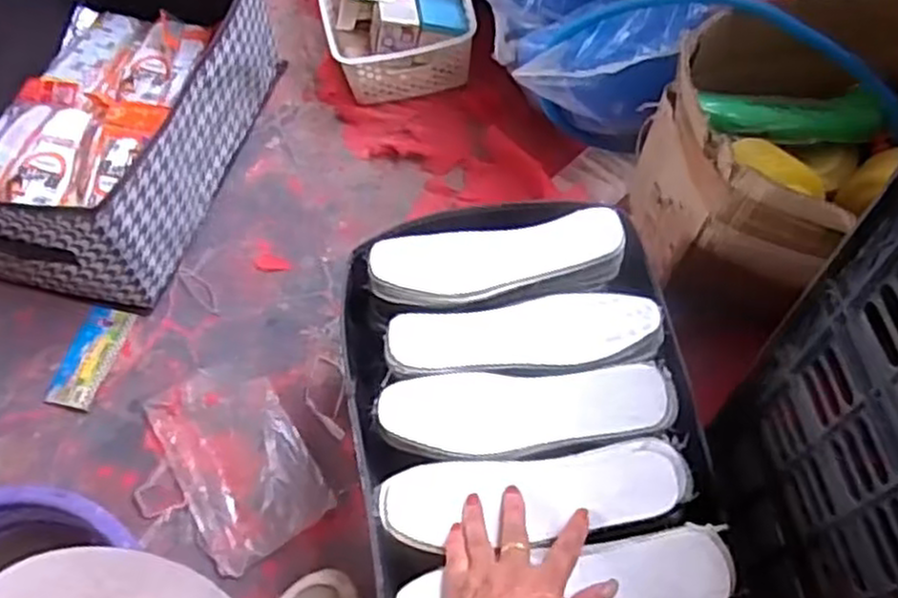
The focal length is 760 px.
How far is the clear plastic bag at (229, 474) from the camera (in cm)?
79.0
